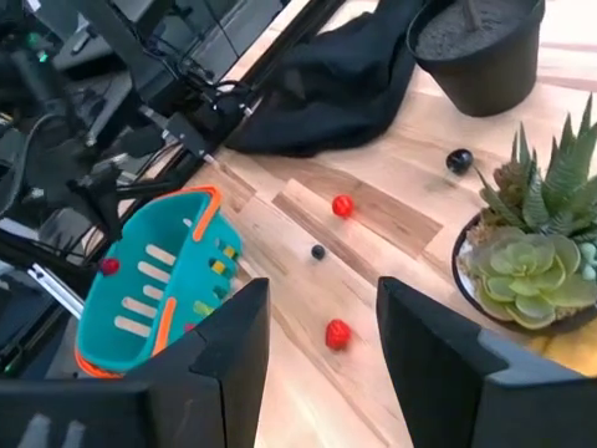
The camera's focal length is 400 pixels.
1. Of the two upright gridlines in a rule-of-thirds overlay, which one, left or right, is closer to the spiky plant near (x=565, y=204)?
right
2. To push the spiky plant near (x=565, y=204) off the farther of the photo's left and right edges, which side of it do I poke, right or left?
right
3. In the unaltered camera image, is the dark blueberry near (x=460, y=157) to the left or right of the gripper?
right
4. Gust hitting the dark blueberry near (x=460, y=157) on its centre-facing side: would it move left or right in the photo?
right
